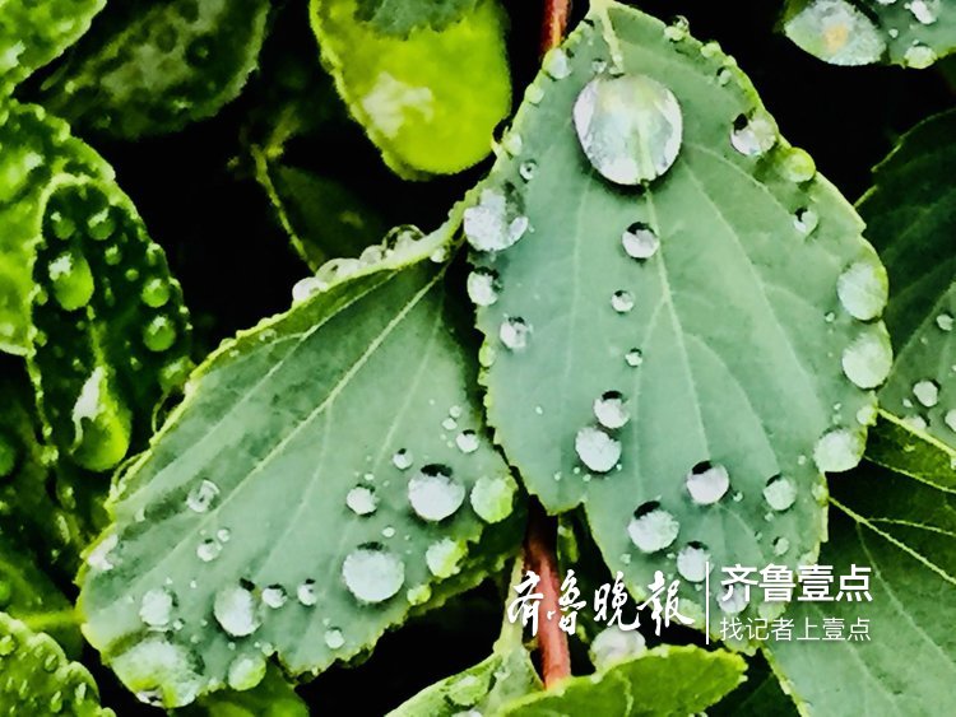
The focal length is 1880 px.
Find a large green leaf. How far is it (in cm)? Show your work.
Pixel: (306, 490)
Edge pixels: (123, 678), (463, 330)
Apparent size = √((463 − 123)² + (678 − 330)²) = 487 px
Actual size ≈ 2.6 cm
Depth = focal length × actual size / apparent size = 1880 × 2.6 / 487 = 10.0 cm
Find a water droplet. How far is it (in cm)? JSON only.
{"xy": [629, 127], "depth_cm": 10.2}
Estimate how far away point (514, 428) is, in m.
0.101
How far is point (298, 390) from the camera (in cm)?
10.3
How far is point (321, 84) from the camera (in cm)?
11.9
